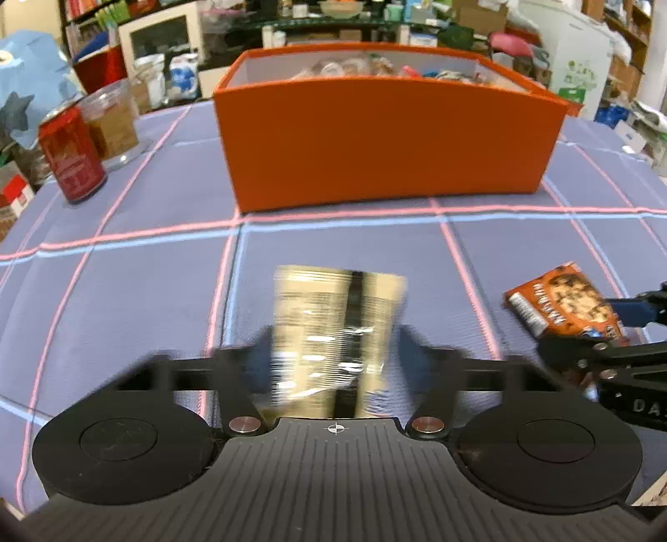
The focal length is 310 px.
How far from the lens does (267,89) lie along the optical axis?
168 mm

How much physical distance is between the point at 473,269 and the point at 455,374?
13.7cm

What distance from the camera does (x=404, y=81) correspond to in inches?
6.88

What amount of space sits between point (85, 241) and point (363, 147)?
0.876 feet

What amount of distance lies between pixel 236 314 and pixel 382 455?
14.2 centimetres

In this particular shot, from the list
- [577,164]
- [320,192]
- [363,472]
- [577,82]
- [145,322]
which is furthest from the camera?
[577,82]

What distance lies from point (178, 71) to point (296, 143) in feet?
5.130

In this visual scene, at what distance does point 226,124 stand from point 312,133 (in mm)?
58

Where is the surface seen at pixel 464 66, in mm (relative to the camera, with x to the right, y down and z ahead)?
(154, -242, 311)

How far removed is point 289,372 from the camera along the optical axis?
130 millimetres

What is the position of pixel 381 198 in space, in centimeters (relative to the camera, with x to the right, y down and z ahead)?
(3.3, -5.1, 25.1)

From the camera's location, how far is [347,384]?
0.130 metres

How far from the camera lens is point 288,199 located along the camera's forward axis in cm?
23.5

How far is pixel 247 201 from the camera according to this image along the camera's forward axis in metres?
0.231

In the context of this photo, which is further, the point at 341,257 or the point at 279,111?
the point at 341,257

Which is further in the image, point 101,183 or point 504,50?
point 504,50

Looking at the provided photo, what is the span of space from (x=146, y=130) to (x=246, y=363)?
1.539 feet

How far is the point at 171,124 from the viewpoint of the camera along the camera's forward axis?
391 mm

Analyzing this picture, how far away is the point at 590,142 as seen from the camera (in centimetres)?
39.7

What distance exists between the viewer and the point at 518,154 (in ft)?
0.746

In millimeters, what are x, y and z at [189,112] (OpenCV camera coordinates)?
(-244, -239, 419)

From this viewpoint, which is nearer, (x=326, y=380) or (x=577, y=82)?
(x=326, y=380)

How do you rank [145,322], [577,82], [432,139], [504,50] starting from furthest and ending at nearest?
[577,82] → [504,50] → [432,139] → [145,322]
